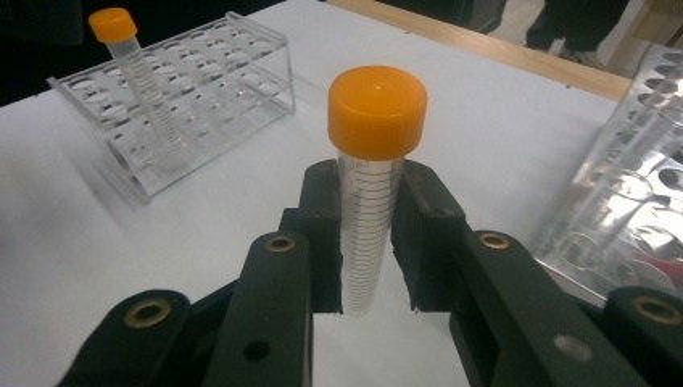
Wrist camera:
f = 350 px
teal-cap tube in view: No
